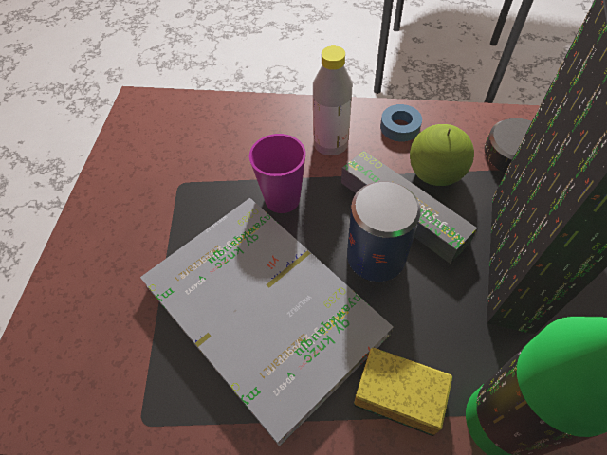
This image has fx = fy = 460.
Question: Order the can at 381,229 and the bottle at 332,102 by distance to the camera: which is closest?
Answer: the can

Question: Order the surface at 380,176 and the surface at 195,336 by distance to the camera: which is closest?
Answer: the surface at 195,336

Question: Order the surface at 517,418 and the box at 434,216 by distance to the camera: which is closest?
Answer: the surface at 517,418

